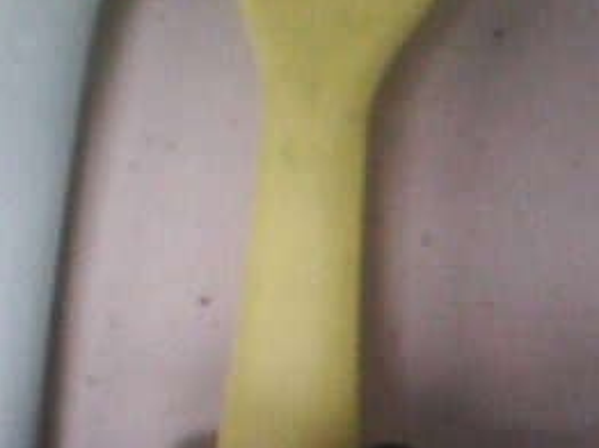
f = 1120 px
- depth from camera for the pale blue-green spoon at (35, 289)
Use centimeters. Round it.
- ~12 cm
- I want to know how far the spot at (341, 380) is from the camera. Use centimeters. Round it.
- ~11 cm
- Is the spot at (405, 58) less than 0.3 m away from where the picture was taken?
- yes
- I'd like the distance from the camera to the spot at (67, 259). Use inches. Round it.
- ~5 in
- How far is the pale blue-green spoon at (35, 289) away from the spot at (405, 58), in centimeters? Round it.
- ~5 cm
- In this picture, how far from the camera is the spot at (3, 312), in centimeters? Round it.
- ~12 cm
